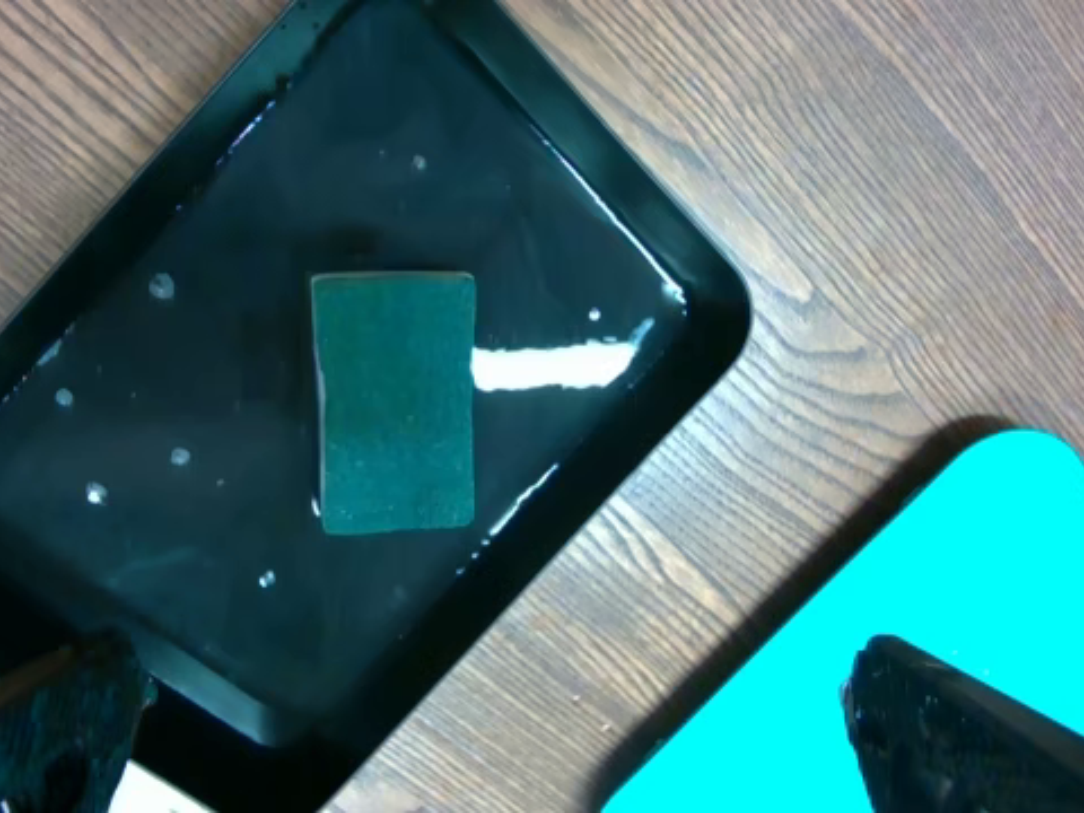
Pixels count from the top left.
> Tell me how far into the scene the green sponge @ 389,317 sits, measured from the camera. [meters] Roughly is fine. Tell me briefly.
0.25 metres or so.
> How wide is the green sponge @ 389,317 where the fingers would close on it? [meters] Roughly is fine. Tell me briefly.
Probably around 0.05 metres.
> What's the end-to-end length of the green sponge @ 389,317? [meters] Roughly is fine. Tell me briefly.
Roughly 0.09 metres.
